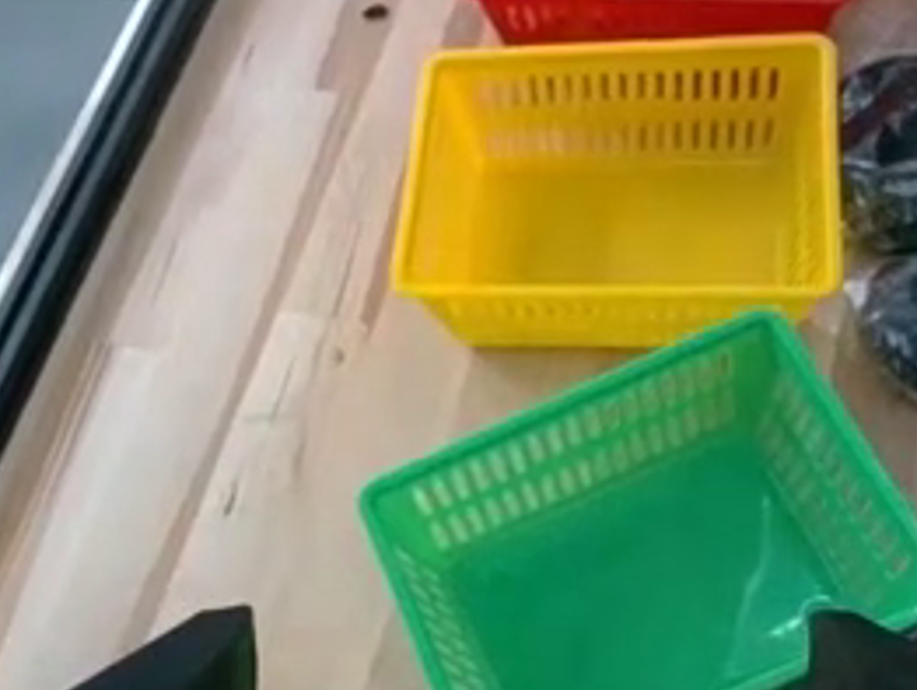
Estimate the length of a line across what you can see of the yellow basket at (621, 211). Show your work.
Real size ≈ 11.5 cm
Opposite edges: (609, 46), (621, 344)
Size in pixels = √((621 - 609)² + (344 - 46)²) = 298 px
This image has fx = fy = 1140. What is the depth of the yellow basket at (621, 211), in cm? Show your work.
Depth = focal length × real size / size in pixels = 1140 × 11.5 / 298 = 44.0 cm
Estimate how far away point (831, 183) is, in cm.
38.5
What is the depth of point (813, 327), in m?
0.425
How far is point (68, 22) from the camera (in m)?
1.814
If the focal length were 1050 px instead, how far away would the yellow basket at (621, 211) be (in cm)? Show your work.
Depth = focal length × real size / size in pixels = 1050 × 11.5 / 298 = 40.5 cm
